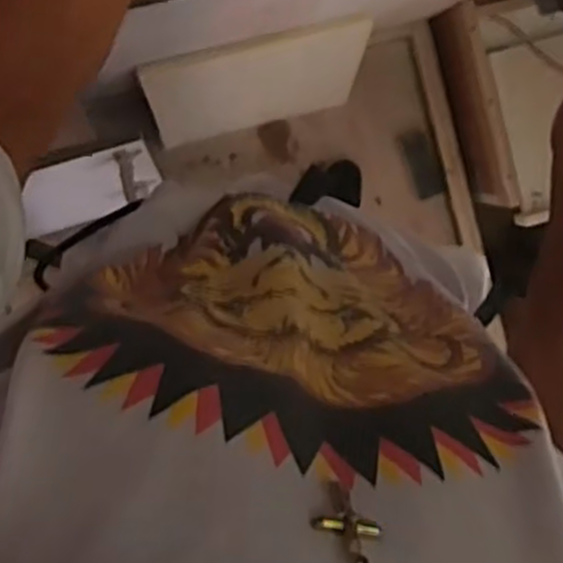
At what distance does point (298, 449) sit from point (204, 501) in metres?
0.042

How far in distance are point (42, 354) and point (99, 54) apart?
0.518ft

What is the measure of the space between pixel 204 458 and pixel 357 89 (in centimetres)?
121.4

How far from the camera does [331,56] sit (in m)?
1.135

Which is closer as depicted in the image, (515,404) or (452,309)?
(515,404)

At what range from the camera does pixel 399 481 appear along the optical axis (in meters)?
0.255

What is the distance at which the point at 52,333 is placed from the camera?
0.293 metres

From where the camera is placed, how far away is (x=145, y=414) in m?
0.252

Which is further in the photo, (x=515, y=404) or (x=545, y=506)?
(x=515, y=404)

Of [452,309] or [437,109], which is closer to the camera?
[452,309]

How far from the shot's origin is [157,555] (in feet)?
0.665

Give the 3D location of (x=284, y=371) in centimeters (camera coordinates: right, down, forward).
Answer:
(0.1, 3.2, 29.7)

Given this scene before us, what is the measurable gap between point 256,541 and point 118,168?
0.936 metres

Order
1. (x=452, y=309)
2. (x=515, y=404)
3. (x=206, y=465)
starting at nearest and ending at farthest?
(x=206, y=465) → (x=515, y=404) → (x=452, y=309)

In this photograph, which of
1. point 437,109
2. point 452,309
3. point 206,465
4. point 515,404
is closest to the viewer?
point 206,465

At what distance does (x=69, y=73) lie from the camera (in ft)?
1.157

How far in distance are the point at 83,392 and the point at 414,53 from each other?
1.225 meters

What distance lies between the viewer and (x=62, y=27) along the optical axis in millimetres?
334

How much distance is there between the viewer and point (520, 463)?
10.70 inches

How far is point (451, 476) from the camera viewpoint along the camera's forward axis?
0.860 feet

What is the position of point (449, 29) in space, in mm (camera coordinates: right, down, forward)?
(288, -434, 1301)

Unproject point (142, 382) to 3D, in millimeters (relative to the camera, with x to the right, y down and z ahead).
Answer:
(-45, 32, 266)

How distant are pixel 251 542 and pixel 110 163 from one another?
0.934m
